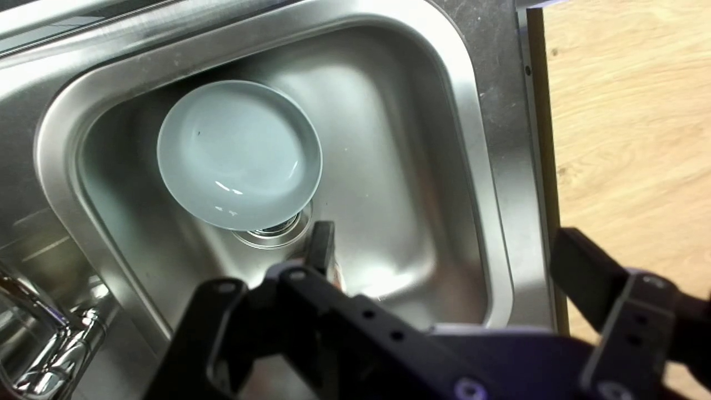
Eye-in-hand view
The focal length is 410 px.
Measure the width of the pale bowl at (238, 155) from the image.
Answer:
0.190 metres
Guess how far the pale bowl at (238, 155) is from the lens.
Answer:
0.524 metres
